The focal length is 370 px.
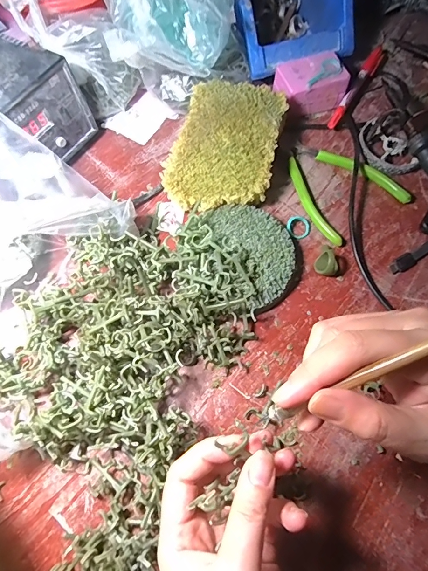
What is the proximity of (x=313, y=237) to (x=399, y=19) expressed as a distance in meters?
0.353

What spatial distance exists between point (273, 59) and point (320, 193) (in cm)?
15.7

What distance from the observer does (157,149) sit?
39.9 cm

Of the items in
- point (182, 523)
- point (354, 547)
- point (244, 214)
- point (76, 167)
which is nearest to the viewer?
point (182, 523)

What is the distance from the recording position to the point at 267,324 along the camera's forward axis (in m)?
0.322

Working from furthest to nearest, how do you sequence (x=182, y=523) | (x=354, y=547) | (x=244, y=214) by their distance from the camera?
1. (x=244, y=214)
2. (x=354, y=547)
3. (x=182, y=523)

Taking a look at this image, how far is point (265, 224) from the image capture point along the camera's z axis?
0.335m

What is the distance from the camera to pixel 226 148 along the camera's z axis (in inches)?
13.48

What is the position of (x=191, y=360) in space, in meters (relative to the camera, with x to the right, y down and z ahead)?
(-0.018, 0.063, 0.309)

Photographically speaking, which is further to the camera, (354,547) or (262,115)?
(262,115)

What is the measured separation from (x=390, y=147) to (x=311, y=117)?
0.092m

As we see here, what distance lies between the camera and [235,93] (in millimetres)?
362

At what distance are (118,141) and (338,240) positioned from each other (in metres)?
0.255

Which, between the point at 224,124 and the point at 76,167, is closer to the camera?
the point at 224,124

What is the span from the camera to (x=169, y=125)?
16.20 inches

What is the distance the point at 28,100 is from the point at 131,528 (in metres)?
0.345

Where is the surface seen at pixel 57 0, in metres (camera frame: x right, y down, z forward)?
(-0.160, -0.292, 0.381)

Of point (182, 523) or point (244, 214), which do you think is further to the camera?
point (244, 214)

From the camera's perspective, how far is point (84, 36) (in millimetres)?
361

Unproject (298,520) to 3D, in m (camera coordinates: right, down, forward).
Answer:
(0.045, 0.125, 0.195)

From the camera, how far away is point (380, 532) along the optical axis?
0.261 m

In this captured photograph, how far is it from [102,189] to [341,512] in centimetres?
35.5

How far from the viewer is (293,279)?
1.117 feet
